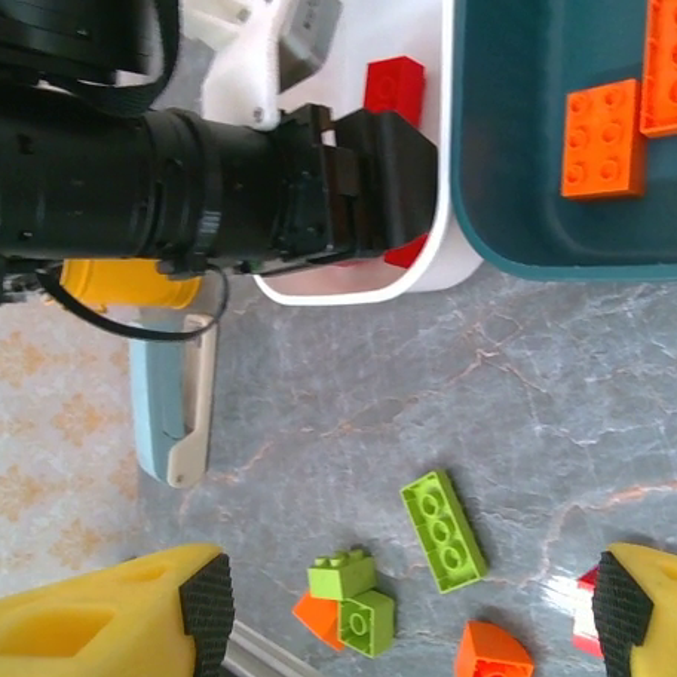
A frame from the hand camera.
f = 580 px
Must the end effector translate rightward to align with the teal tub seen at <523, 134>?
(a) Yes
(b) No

(a) Yes

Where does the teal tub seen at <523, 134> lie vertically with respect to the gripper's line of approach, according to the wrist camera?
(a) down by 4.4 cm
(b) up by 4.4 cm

(b) up by 4.4 cm

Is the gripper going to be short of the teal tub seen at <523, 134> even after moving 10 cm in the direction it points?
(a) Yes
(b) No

(a) Yes

